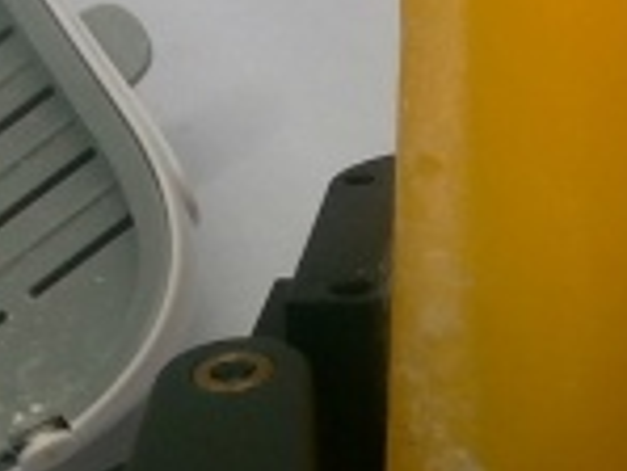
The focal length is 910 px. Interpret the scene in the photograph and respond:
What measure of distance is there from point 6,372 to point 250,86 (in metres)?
0.094

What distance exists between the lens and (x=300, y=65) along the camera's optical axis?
240 mm

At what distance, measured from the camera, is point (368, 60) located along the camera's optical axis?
23.9cm

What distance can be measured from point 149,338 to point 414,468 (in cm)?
9.9

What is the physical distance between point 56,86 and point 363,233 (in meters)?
0.114

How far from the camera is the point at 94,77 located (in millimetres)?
181

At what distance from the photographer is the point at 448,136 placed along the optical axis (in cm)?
8.1

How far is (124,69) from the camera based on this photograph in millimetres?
189

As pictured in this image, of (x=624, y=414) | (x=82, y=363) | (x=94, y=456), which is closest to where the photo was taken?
(x=624, y=414)

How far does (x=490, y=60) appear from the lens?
0.269 feet

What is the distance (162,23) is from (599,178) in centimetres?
18.6

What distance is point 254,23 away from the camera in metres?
0.244

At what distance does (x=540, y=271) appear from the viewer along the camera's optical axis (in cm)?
7.6

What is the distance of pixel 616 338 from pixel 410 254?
0.75 inches

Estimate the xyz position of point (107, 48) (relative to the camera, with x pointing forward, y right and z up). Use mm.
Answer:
(191, -39, 37)

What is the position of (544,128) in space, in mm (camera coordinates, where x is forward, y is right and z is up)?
(80, 21, 10)

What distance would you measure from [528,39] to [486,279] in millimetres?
23

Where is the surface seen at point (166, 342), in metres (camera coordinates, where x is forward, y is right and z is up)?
(0.169, -0.025, -0.019)

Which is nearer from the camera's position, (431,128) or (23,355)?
(431,128)

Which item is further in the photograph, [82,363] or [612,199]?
[82,363]

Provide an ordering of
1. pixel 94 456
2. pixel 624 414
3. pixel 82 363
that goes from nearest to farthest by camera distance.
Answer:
pixel 624 414
pixel 82 363
pixel 94 456

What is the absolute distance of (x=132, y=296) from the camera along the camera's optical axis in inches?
6.96

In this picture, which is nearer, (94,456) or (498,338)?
(498,338)
